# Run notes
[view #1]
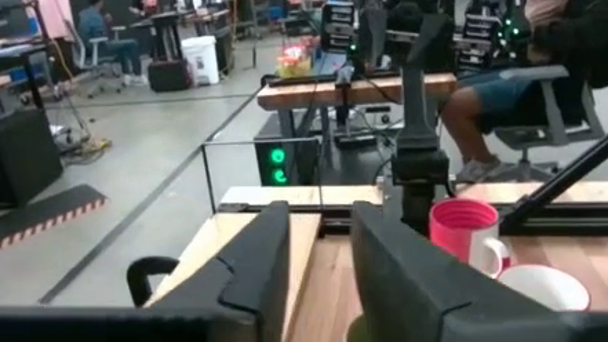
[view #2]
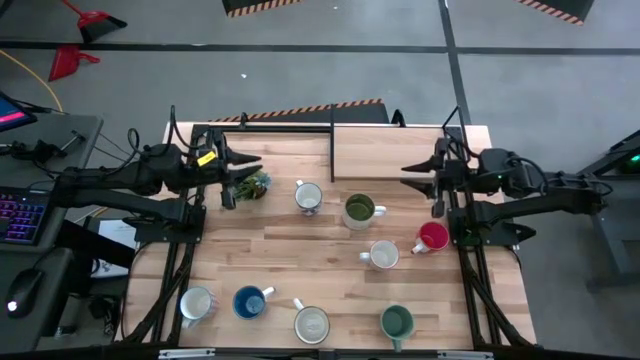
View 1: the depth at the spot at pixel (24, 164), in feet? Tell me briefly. The depth of the spot at pixel (24, 164) is 9.8ft.
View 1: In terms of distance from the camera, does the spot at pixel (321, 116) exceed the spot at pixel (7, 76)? No
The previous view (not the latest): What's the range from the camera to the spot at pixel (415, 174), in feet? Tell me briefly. From the lens, the spot at pixel (415, 174) is about 2.3ft away.
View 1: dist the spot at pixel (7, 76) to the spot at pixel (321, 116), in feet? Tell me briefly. The estimated distance from the spot at pixel (321, 116) to the spot at pixel (7, 76) is 8.4ft.
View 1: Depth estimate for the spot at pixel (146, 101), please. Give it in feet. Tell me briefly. Seen from the camera, the spot at pixel (146, 101) lies at a depth of 17.0ft.
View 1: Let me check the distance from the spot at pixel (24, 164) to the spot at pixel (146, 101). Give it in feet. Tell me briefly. Between the spot at pixel (24, 164) and the spot at pixel (146, 101), the distance is 7.6ft.
